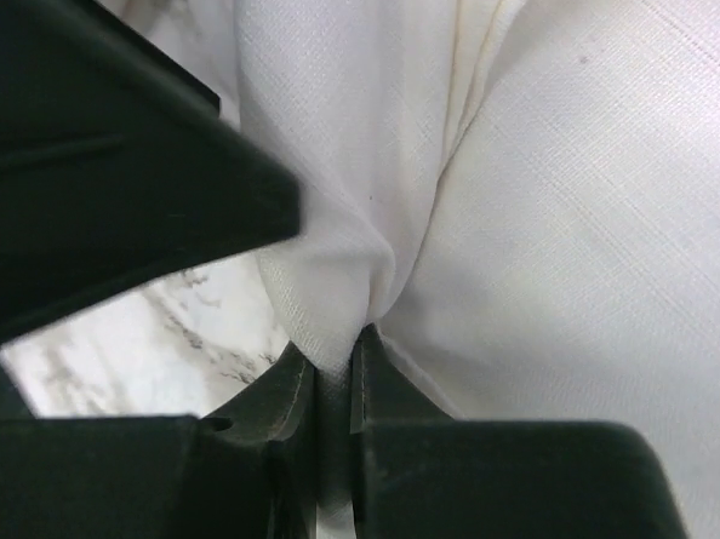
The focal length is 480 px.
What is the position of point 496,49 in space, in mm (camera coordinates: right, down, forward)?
(31, -50, 108)

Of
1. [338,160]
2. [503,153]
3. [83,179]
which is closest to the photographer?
[83,179]

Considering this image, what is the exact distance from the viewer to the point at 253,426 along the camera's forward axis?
7.1cm

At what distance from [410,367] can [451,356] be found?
13 mm

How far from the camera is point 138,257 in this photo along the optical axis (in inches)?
2.96

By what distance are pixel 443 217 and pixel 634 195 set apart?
0.047 metres

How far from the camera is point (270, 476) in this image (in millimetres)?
49

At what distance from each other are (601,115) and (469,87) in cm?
3.1

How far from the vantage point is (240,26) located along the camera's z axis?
0.091 m

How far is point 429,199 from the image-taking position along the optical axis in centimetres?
12.3

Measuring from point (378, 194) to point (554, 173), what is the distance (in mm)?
43

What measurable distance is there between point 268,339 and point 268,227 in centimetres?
10.0

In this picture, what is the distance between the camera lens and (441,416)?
0.265ft

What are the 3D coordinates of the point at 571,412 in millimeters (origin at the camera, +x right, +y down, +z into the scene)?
(55, 37, 123)

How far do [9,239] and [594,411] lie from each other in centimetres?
12.8

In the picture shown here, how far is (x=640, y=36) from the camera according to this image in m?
0.100

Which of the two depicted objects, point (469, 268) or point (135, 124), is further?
point (469, 268)

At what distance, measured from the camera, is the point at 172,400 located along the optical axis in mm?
219

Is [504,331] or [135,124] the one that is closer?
[135,124]

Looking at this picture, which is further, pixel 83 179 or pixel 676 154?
pixel 676 154

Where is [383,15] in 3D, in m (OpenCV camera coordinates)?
(0.005, -0.053, 0.099)

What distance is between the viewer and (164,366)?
0.217 metres

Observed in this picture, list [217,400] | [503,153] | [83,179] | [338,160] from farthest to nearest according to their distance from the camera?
[217,400] > [503,153] > [338,160] > [83,179]
